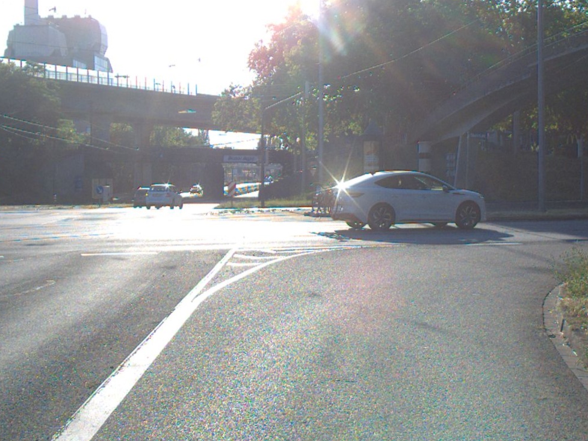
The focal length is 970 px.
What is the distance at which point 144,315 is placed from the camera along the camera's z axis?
433 inches

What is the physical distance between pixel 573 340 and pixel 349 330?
2.19 meters

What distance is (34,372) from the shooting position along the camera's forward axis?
782cm

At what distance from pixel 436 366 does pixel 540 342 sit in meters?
1.60

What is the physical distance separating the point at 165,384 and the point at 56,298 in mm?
5615

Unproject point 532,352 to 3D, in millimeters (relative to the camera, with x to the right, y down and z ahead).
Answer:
(2140, 1134, 8694)

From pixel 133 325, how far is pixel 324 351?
8.17ft

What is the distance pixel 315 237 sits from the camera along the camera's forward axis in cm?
2430

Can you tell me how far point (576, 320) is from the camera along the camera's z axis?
32.1ft

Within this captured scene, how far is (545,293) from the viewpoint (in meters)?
13.2

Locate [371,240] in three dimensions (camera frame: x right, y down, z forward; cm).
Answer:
(185, 46, 2306)

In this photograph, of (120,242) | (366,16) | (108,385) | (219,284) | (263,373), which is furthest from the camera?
(366,16)

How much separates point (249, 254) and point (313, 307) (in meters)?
7.73

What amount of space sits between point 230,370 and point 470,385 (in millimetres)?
1910

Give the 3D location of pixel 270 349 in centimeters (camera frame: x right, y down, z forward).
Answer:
(-20, 109, 874)

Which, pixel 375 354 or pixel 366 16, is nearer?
pixel 375 354

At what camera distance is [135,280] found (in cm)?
1473

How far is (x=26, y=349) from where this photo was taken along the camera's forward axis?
29.2ft

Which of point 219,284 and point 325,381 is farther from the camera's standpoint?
point 219,284

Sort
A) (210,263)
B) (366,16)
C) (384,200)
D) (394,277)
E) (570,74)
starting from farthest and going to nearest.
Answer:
(366,16), (570,74), (384,200), (210,263), (394,277)

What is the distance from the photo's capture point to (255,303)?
39.0 ft

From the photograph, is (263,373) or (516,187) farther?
(516,187)

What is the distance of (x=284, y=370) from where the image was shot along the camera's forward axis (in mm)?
7768
